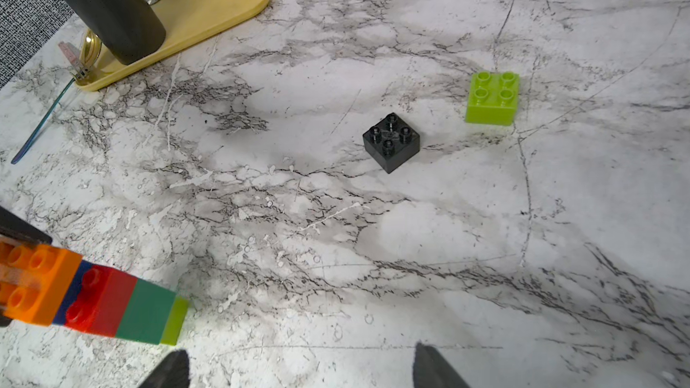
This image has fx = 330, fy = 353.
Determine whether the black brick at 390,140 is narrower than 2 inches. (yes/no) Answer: yes
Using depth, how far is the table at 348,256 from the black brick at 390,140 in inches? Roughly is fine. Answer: ~3 inches
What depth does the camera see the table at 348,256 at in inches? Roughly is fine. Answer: Roughly 9 inches.
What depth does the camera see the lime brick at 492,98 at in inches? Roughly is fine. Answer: It's roughly 10 inches from the lens.
